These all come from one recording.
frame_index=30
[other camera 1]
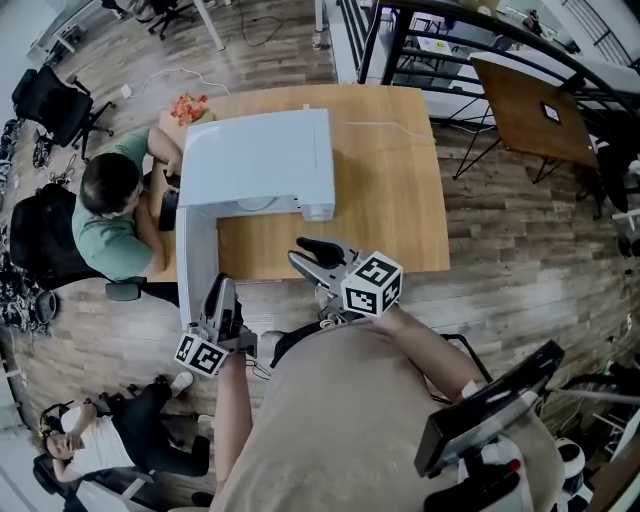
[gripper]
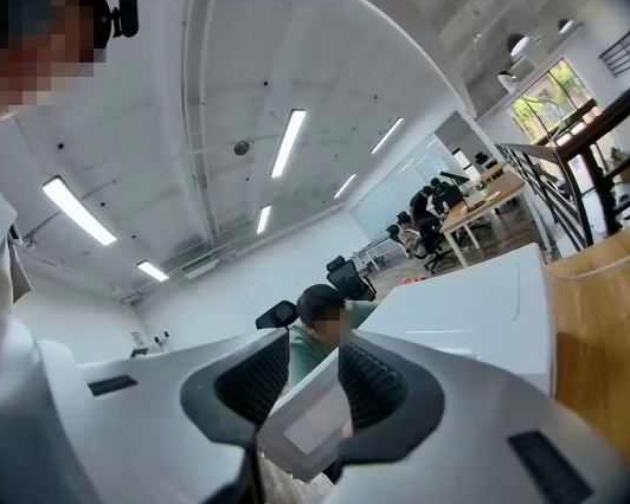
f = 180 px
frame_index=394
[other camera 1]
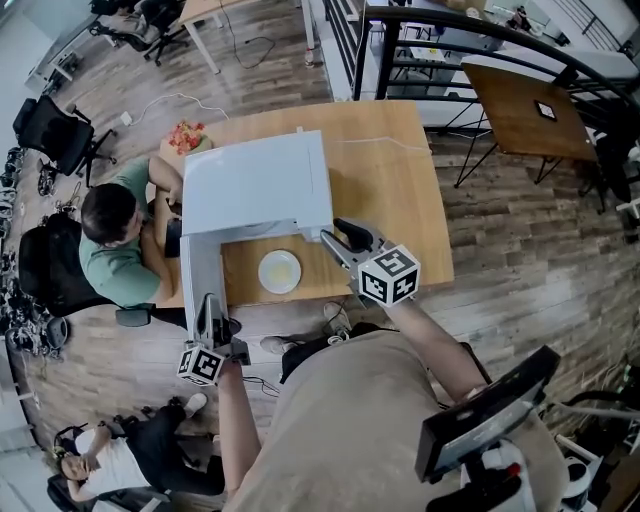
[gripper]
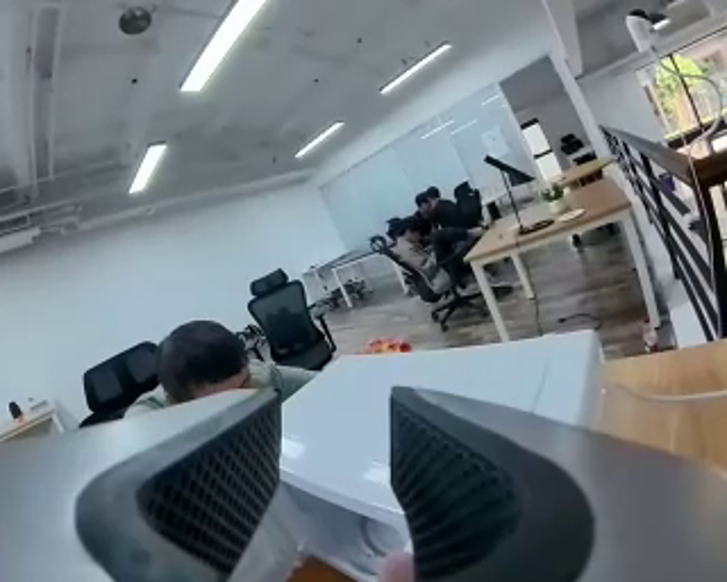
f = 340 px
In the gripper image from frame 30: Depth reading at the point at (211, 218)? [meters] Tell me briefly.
The point at (211, 218) sits about 3.83 m away.
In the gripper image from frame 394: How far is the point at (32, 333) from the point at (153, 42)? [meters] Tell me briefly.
Close to 3.94 m.
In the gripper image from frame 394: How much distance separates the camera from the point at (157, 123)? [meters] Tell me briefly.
About 3.71 m from the camera.
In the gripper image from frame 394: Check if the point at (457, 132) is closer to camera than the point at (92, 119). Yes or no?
no
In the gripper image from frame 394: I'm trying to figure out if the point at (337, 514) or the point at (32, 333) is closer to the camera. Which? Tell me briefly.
The point at (337, 514) is nearer the lens.
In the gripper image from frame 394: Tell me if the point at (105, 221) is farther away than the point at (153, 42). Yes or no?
yes
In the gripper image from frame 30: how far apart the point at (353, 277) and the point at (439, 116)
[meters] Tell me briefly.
That's roughly 4.57 m.
